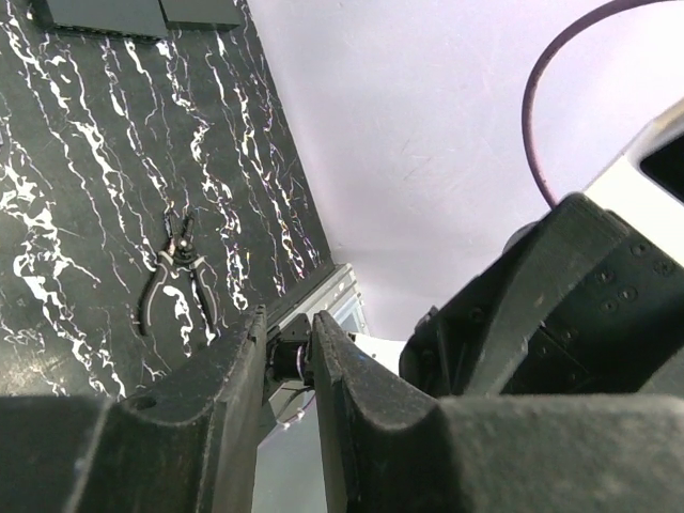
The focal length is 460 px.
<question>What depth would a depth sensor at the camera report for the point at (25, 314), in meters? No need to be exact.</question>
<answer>roughly 0.42 m</answer>
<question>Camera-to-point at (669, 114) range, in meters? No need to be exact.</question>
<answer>roughly 0.18 m</answer>
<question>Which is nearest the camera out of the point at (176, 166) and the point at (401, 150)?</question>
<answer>the point at (176, 166)</answer>
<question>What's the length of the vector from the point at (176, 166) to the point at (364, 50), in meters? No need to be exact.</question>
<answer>roughly 0.37 m</answer>
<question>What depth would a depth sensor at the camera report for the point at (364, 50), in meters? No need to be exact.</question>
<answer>roughly 0.76 m</answer>
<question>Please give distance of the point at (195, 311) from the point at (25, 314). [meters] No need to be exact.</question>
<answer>roughly 0.21 m</answer>
